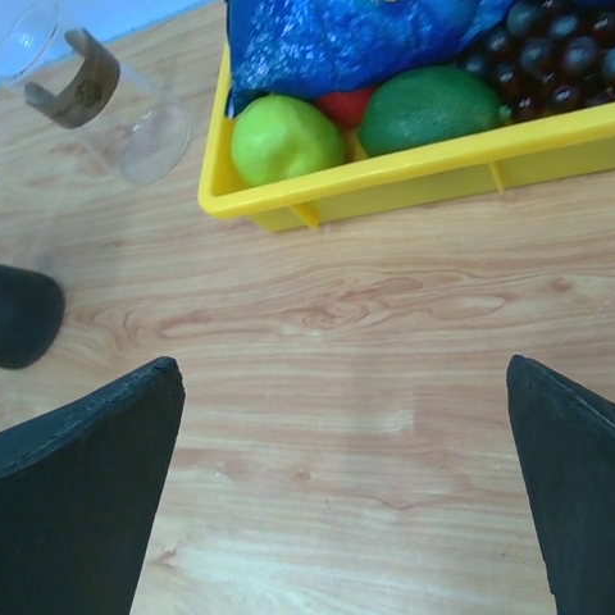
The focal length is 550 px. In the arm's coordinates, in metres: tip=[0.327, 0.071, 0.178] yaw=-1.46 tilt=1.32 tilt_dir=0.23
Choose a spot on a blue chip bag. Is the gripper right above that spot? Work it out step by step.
Blue chip bag: at (315, 48)
Where the gripper would land: (475, 455)
Gap right in the picture ≈ -0.049 m
Gap up in the picture ≈ 0.221 m
Picture right, in the arm's axes = (cos(yaw), sin(yaw)) = (cos(-1.46), sin(-1.46)) = (0.111, -0.994)
Picture up, in the arm's axes = (-sin(yaw), cos(yaw)) = (0.994, 0.111)
Move = gap right · picture right + gap up · picture up = -0.049 · (0.111, -0.994) + 0.221 · (0.994, 0.111) = (0.214, 0.073) m
New position = tip + move = (0.327, 0.071) + (0.214, 0.073) = (0.541, 0.144) m
Length of the move = √(0.214² + 0.073²) = 0.226 m
Lined up (within 0.02 m)? 0.226 ≥ 0.02, so no
